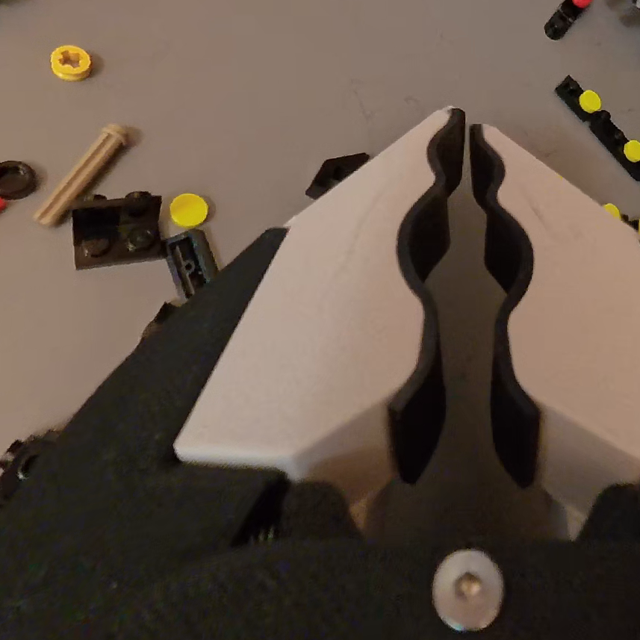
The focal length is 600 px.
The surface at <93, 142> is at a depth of 5.8 inches.
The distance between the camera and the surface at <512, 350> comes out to 3.0 inches.
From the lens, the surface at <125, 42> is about 6.1 inches away.
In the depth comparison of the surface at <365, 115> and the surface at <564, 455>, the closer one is the surface at <564, 455>.
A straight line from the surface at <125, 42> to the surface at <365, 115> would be 2.4 inches long.
